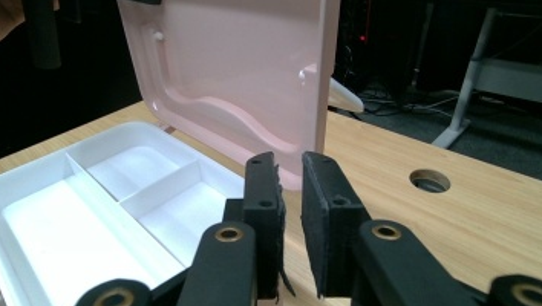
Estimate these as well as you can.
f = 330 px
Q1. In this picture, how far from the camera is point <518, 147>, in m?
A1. Point <518, 147> sits about 1.618 m away.

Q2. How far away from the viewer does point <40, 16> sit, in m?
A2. I'd say 0.288 m.

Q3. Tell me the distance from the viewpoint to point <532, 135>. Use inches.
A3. The camera is 66.6 in from point <532, 135>.

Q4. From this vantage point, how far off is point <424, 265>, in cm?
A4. About 5.9 cm from the camera.

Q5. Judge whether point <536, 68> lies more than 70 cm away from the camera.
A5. Yes.

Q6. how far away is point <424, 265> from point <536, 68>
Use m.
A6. It comes to 1.811 m.

